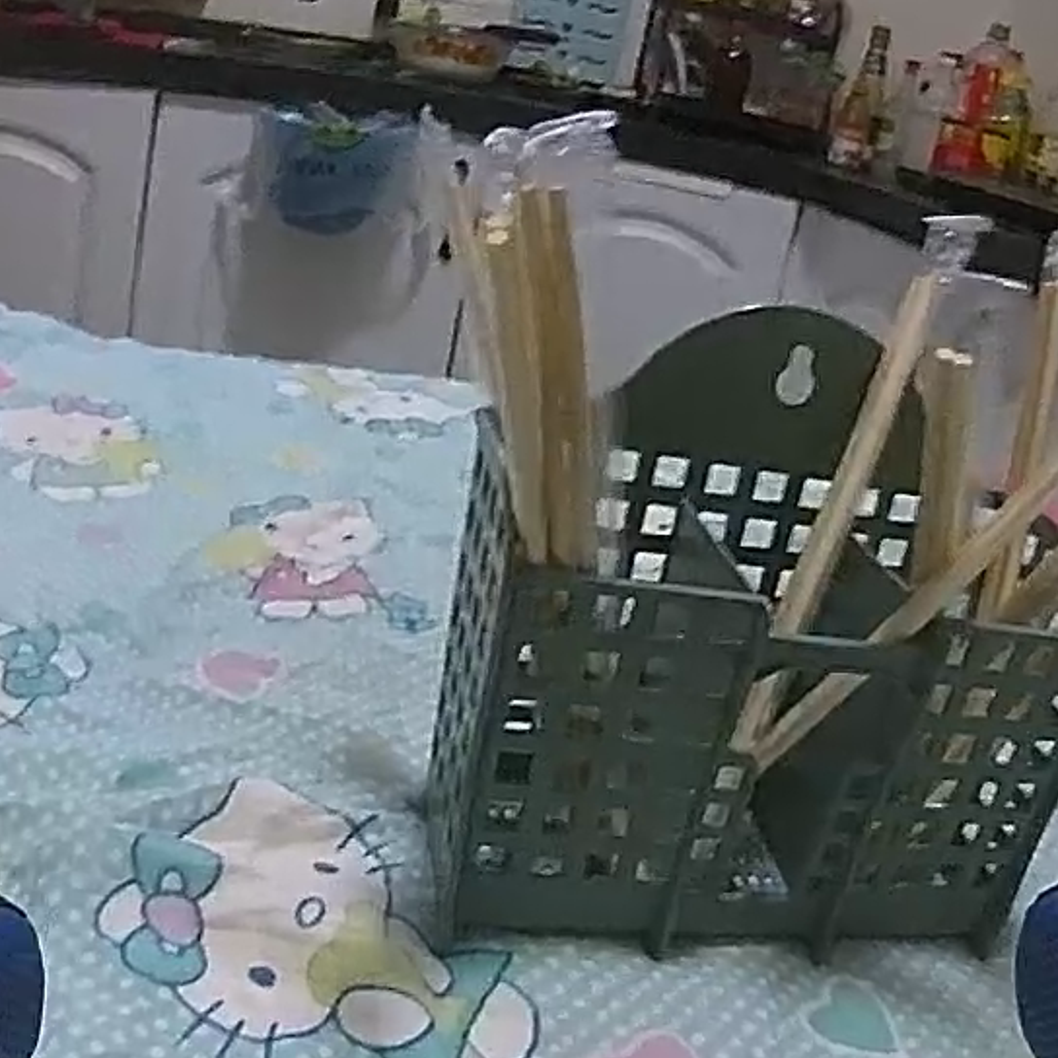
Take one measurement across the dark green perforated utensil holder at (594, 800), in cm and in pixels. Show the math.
Real size ≈ 17.4 cm
Edges: (759, 939), (824, 316)
Size in pixels = √((824 - 759)² + (939 - 316)²) = 626 px
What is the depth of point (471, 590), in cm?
30.3
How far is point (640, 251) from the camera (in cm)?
145.6
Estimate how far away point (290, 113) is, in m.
1.236
